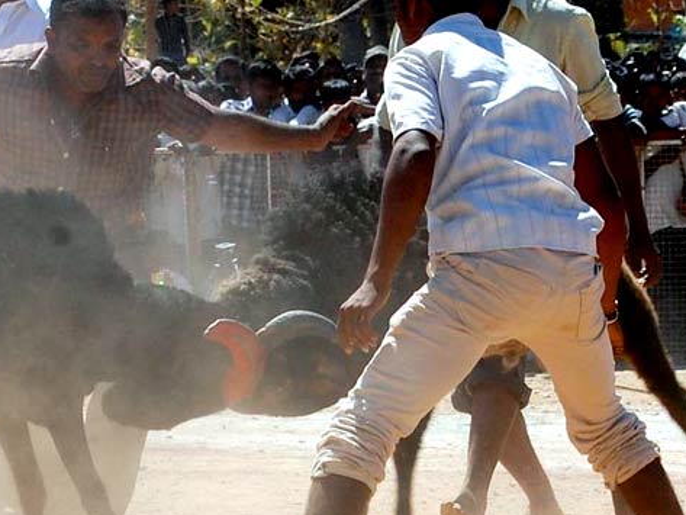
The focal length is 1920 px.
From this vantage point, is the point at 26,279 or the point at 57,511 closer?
the point at 26,279

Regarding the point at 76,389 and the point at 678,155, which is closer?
the point at 76,389

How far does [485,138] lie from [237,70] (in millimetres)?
11117

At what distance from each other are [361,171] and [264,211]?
5420 mm

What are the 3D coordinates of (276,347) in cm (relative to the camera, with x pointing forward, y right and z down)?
(652, -23, 30)

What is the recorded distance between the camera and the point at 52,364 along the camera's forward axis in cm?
627

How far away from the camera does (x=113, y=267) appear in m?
6.46

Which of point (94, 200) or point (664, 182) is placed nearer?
point (94, 200)

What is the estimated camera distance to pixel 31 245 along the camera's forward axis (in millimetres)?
6203

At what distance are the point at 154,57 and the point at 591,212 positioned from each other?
13917mm

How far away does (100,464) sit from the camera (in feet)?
24.9

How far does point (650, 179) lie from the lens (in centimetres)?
1248

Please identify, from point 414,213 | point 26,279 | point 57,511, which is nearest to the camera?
point 414,213

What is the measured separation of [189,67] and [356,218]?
9867 millimetres

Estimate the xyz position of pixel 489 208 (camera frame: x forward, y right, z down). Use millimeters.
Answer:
(5218, 393, -132)

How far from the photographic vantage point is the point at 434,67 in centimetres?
529

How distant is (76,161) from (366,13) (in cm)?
1802

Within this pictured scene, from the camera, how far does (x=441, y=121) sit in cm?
526

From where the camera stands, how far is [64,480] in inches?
302

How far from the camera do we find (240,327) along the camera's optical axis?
647cm

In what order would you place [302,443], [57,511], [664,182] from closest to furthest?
[57,511]
[302,443]
[664,182]

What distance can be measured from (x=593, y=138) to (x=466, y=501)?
5.82 ft

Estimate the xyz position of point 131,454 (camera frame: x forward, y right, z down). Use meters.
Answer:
(7.62, -0.84, 0.79)
